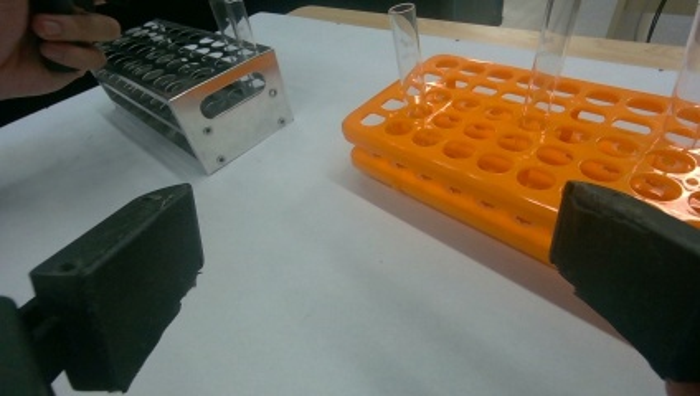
> Pick the nearer of point column 225, row 193 and point column 167, row 137.
Point column 225, row 193
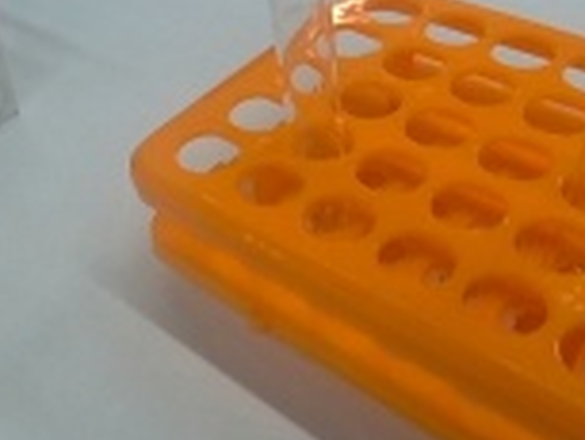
> Pick the nearer of point column 147, row 66 and point column 476, row 28.
Point column 476, row 28
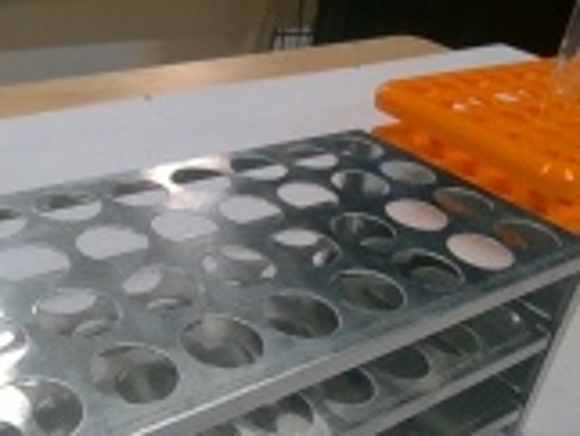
> Pick the nearer of point column 398, row 398 and point column 326, row 5.
Point column 398, row 398
